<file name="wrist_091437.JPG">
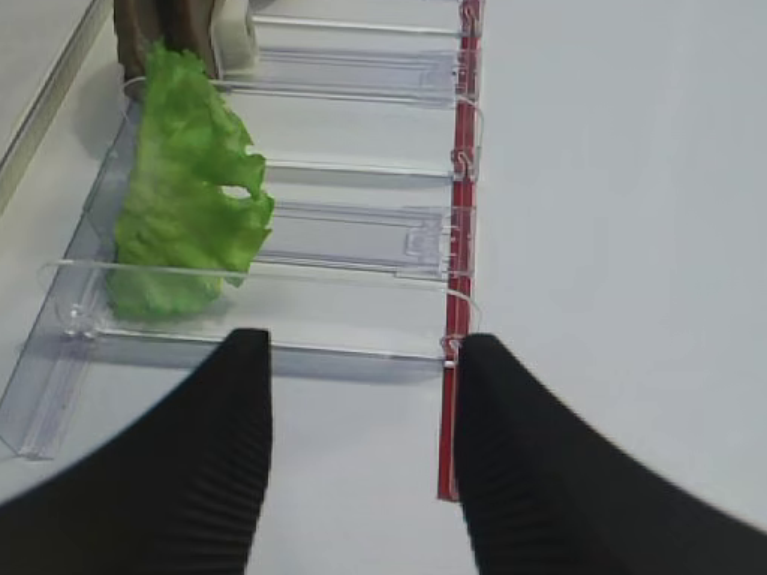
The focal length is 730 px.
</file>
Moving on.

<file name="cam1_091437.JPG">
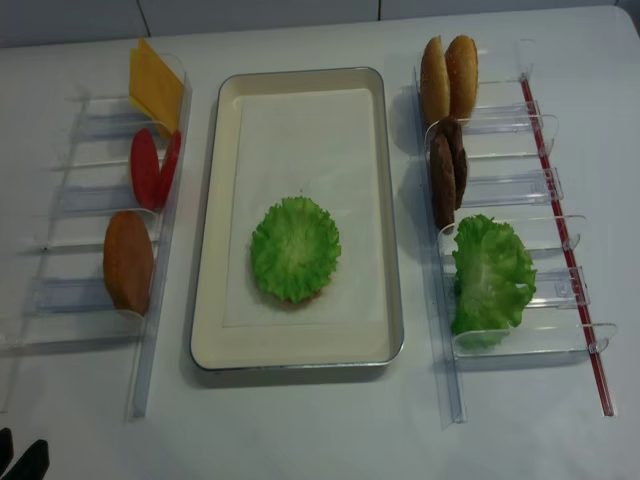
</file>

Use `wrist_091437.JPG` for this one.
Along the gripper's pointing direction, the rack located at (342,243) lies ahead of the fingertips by 220 mm.
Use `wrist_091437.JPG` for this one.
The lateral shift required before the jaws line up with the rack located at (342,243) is 14 mm to the left.
